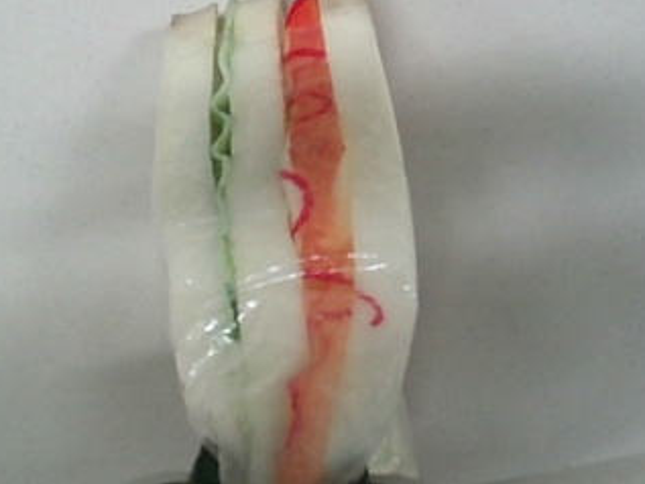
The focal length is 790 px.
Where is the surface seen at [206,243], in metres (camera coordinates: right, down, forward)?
(-0.020, 0.000, 0.141)

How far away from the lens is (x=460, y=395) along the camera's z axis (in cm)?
23.7

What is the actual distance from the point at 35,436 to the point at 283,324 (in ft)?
0.447

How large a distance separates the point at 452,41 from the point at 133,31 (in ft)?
0.273

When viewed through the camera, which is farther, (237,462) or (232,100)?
(232,100)

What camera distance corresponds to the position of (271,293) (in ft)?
0.438

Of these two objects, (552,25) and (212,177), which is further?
(552,25)

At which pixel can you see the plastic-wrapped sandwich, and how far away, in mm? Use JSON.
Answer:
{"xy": [287, 299], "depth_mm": 133}

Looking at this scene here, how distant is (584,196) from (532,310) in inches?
1.44

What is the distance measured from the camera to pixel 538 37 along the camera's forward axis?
0.206 m

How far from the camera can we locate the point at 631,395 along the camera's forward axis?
0.787ft

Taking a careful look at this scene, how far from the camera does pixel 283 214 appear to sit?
0.140 meters

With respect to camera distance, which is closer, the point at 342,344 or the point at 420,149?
the point at 342,344

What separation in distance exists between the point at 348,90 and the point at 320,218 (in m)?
0.030

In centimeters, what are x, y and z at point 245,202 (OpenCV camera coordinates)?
(-1.4, -0.7, 14.2)

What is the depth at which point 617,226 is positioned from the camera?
0.223 meters

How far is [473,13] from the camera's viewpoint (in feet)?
0.666

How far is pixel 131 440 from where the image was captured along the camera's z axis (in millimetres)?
237
